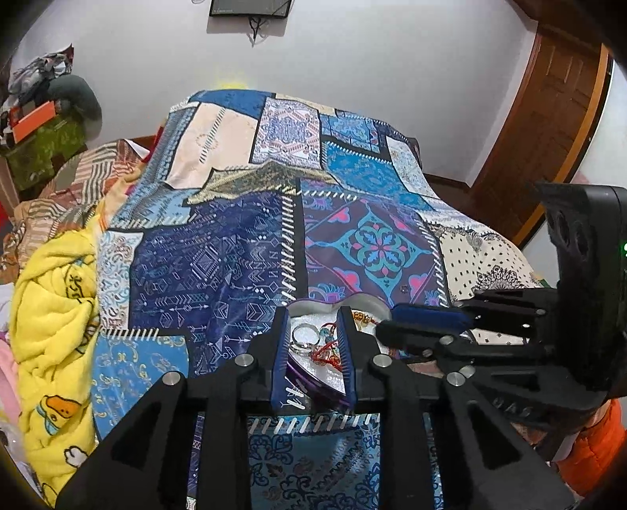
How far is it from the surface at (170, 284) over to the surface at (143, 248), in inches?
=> 3.2 inches
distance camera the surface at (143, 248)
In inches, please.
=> 9.7 inches
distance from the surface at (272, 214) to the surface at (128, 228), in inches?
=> 8.1 inches
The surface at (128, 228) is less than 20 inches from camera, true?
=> yes
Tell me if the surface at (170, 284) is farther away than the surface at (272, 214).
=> no
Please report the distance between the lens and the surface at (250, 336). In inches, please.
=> 7.6 inches
